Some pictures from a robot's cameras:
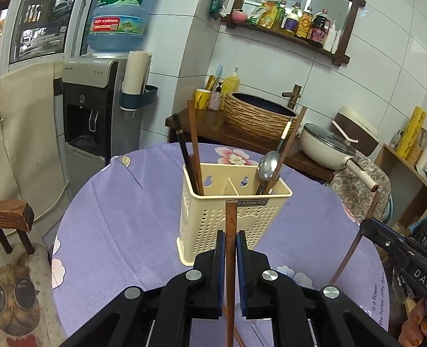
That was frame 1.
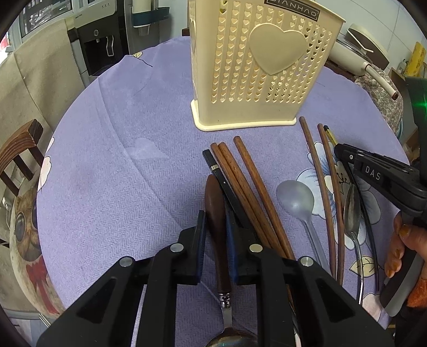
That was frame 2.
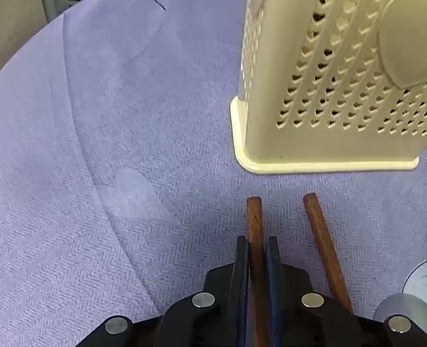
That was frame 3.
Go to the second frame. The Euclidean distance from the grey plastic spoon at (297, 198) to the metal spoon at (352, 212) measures 6.6cm.
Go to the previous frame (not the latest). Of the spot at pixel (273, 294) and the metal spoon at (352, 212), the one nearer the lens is the spot at pixel (273, 294).
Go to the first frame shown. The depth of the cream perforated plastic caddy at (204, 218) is 24.0cm.
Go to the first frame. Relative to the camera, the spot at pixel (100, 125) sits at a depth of 70.7cm.
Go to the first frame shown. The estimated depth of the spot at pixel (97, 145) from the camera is 78.0cm.
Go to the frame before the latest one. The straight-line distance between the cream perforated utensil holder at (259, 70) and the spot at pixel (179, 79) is 15.6cm.
